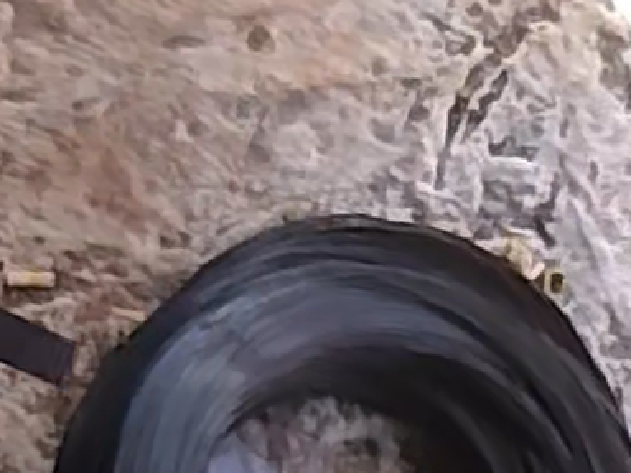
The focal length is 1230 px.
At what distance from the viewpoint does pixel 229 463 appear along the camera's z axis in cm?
74.2

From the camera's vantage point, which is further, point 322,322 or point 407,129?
point 407,129

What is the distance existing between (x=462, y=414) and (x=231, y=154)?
0.751ft

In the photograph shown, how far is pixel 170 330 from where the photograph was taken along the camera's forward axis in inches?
27.91

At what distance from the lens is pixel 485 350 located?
73.5 cm

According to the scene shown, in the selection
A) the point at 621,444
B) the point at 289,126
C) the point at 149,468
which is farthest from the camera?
the point at 289,126

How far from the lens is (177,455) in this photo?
672 mm

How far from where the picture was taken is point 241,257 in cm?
73.0

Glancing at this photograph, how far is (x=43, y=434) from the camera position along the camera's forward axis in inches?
29.00

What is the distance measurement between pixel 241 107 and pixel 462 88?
0.507 feet

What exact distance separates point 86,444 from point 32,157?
0.211 m

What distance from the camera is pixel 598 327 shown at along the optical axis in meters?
0.832

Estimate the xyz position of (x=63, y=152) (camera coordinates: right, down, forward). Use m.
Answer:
(-0.167, -0.056, 0.806)

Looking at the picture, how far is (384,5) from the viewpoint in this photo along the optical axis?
875 mm

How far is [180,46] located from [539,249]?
10.85 inches

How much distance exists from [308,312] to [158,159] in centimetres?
17.1

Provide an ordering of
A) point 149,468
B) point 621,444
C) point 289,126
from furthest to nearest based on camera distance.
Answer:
point 289,126 → point 621,444 → point 149,468

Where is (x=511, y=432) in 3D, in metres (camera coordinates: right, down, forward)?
(0.113, 0.115, 0.735)

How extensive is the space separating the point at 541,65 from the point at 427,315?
24.0 cm

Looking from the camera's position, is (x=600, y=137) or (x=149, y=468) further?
(x=600, y=137)

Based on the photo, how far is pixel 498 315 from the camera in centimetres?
74.1

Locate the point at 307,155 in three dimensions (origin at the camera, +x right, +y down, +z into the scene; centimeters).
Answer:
(-0.7, -5.4, 83.4)

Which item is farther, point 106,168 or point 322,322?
point 106,168
